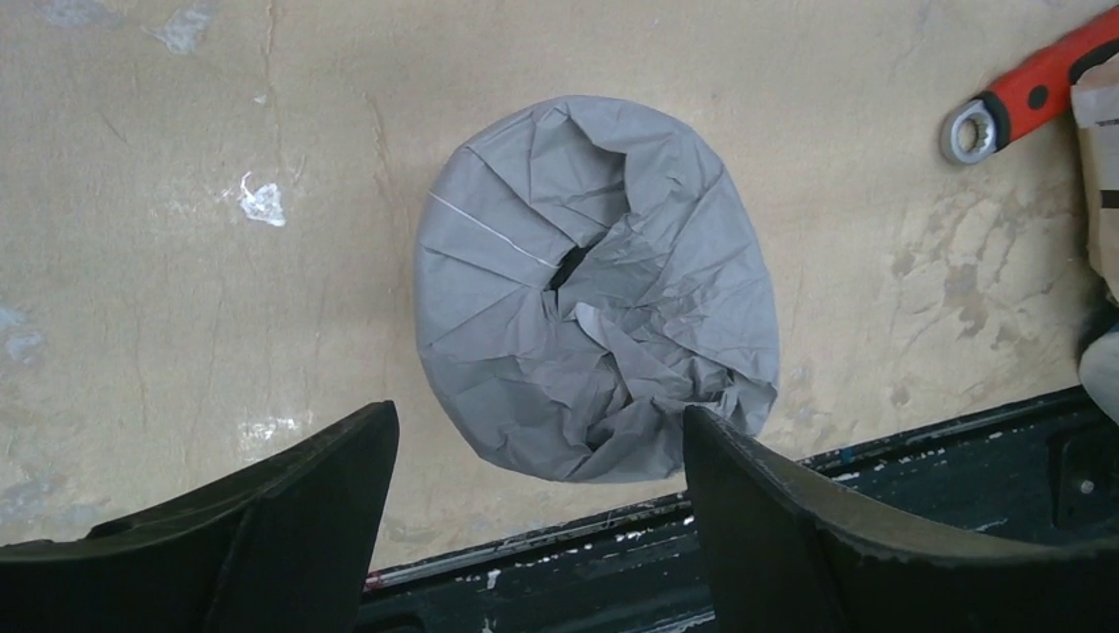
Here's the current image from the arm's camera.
Grasp planning: width of the grey roll at x=594, y=289 in cm? 10 centimeters
farther from camera: the grey roll at x=594, y=289 or the worktop at x=160, y=331? the worktop
